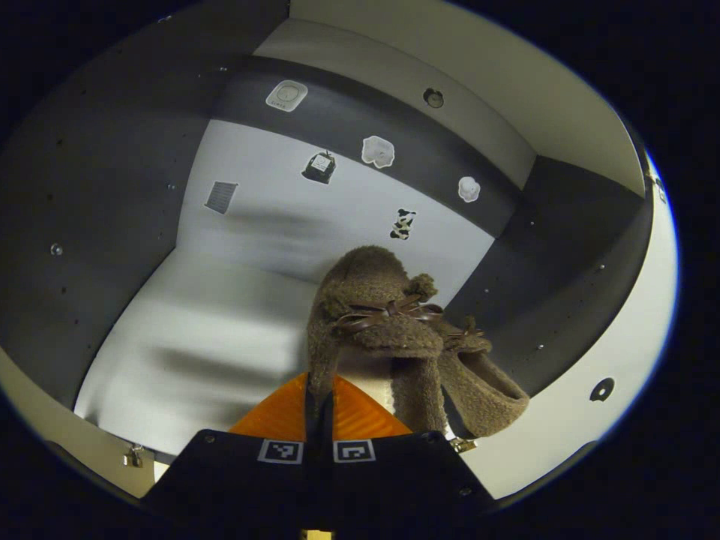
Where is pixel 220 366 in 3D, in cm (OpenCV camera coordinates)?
(-12.1, 9.9, 17.0)

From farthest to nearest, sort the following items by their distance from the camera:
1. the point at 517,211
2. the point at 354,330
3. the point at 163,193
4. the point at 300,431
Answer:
1. the point at 517,211
2. the point at 163,193
3. the point at 354,330
4. the point at 300,431

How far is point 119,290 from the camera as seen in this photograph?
13.0 centimetres

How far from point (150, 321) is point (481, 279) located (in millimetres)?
508

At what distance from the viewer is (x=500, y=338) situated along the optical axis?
0.358 metres

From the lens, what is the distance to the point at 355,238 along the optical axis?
327 mm

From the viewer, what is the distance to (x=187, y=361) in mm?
153

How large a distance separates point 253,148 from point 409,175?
0.202 meters

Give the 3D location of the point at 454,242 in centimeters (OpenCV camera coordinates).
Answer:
(15.8, -5.1, 37.7)

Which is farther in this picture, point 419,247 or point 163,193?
point 419,247

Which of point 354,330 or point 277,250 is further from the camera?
point 277,250

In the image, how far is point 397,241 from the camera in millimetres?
349

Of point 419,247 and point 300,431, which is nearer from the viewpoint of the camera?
point 300,431

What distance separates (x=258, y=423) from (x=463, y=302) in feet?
1.485

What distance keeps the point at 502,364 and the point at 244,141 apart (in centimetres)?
53.3

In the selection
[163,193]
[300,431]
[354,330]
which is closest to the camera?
[300,431]

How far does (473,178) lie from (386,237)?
178 mm

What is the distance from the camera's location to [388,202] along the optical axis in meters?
0.313

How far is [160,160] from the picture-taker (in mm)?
135

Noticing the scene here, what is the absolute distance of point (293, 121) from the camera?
0.734 feet

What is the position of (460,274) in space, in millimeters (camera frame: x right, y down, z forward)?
(191, 8, 426)

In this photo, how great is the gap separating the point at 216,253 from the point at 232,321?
0.413 feet

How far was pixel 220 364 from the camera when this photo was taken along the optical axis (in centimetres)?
17.2
